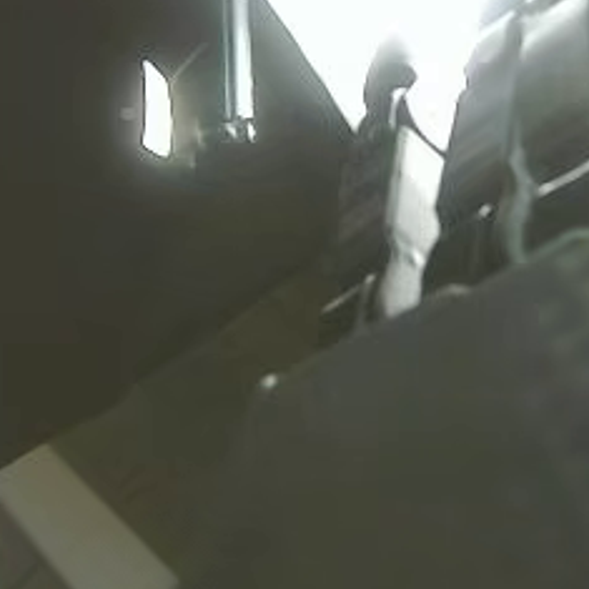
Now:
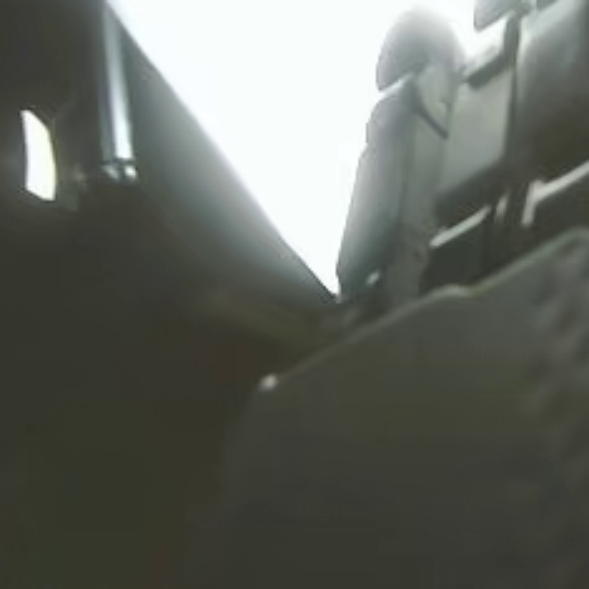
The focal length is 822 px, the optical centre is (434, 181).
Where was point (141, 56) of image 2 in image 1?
[266, 6]
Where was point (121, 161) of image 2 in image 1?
[241, 120]
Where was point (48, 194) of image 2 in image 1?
[164, 150]
